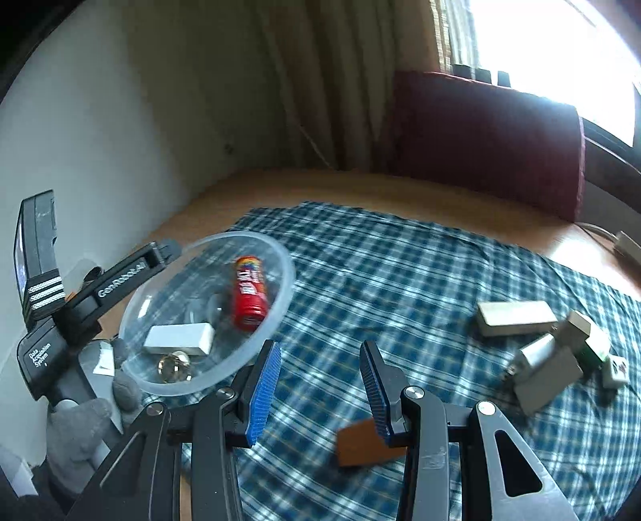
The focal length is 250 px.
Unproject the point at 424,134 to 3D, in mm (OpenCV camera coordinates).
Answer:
(223, -318, 431)

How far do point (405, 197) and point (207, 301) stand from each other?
34.2 centimetres

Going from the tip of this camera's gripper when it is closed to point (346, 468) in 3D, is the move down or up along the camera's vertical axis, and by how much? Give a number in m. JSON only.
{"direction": "down", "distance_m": 0.091}

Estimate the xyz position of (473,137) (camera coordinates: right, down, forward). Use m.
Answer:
(0.303, -0.286, 0.360)

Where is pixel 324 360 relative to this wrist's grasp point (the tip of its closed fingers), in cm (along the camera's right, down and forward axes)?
(0.1, 3.0, 6.9)

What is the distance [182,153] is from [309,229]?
17.76 inches

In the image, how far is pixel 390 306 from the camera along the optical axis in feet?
0.746

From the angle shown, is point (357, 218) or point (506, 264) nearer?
point (506, 264)

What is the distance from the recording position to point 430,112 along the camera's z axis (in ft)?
1.295

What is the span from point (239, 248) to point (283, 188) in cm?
20.4

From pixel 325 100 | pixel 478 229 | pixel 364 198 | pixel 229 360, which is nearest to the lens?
pixel 229 360

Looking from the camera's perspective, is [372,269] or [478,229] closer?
[372,269]

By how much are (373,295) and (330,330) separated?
0.056 m

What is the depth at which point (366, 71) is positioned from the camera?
0.436m

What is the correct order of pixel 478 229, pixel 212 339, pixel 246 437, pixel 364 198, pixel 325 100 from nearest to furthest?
pixel 246 437
pixel 212 339
pixel 478 229
pixel 364 198
pixel 325 100

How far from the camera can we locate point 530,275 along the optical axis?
218mm

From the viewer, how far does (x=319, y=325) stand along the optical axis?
22.6 cm

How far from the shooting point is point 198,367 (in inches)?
8.07

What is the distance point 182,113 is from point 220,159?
0.606 feet

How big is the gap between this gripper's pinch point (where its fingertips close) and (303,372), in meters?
0.076

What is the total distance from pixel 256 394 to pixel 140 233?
0.592 meters

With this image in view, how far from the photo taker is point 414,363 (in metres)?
0.181

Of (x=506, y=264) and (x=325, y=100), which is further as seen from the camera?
(x=325, y=100)

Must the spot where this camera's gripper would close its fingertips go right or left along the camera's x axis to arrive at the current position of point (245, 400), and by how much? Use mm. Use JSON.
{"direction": "left", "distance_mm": 26}

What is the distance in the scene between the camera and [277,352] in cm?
11.3

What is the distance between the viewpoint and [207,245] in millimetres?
316

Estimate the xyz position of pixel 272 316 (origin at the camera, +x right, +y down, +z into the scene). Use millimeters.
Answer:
(-40, 28, 196)
